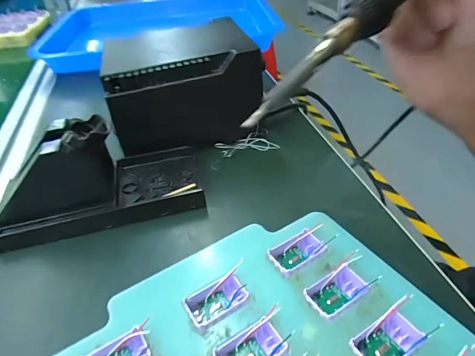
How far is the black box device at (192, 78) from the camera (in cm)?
34.4
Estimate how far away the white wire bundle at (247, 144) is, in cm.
33.7
